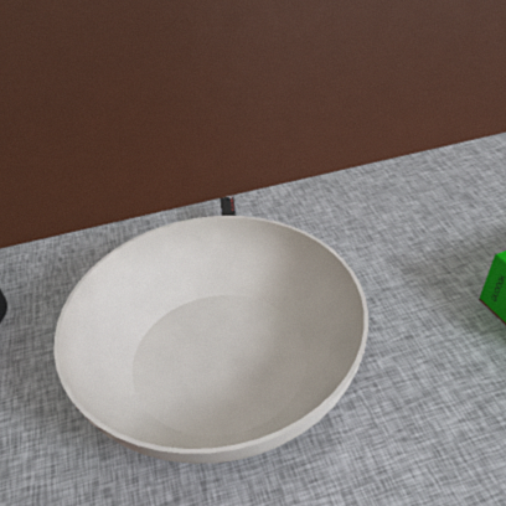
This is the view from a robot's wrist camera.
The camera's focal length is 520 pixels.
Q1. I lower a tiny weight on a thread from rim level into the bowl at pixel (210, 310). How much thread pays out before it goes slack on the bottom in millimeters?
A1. 56 millimeters

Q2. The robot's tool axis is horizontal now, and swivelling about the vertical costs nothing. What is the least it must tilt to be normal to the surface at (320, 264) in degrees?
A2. 20°

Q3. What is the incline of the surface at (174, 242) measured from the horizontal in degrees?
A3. 72°

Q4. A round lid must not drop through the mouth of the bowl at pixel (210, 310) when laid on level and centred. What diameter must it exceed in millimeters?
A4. 219 millimeters

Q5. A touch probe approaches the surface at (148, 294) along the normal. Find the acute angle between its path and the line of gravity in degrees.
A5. 41°

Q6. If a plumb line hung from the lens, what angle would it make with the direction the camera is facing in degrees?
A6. 49°

